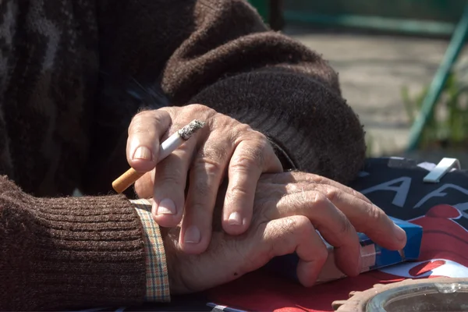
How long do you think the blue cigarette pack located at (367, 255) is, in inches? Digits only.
3.6

